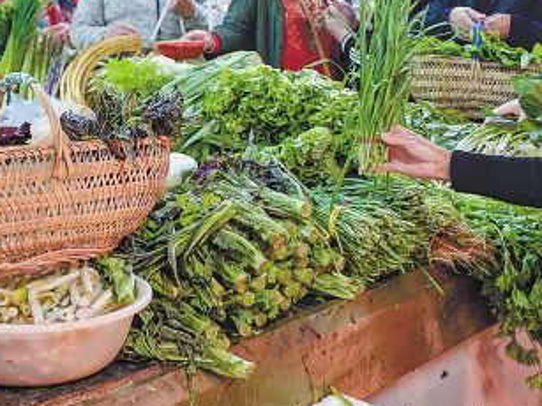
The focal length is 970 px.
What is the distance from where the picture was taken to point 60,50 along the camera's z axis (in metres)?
4.54

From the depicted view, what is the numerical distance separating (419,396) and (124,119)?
1162mm

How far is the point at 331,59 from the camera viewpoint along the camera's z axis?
4305mm

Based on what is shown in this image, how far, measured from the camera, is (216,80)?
2955mm

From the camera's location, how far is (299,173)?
2543 mm

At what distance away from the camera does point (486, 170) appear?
7.55 ft

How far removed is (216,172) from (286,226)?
0.31 meters

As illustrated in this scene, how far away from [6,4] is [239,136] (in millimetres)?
2799

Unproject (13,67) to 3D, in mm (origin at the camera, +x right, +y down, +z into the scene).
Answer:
(-1167, -624, 4546)

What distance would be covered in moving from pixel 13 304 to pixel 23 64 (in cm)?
296

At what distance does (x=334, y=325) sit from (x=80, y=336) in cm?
66

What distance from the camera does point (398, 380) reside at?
7.99 ft

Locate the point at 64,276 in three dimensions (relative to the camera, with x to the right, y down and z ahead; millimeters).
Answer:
(-365, 127, 1811)

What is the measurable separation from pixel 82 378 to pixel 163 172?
40cm

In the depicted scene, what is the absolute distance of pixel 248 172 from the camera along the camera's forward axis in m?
2.30

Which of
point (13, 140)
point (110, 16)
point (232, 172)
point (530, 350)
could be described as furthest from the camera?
point (110, 16)

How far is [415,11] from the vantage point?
446 cm

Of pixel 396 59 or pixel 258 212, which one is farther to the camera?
pixel 396 59

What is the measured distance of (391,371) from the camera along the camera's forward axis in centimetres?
238

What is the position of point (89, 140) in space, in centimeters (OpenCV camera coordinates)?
(-31, -11, 172)

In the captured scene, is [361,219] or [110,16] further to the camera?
[110,16]

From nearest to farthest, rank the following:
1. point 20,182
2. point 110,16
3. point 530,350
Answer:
point 20,182
point 530,350
point 110,16

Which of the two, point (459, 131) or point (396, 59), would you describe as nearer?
point (396, 59)
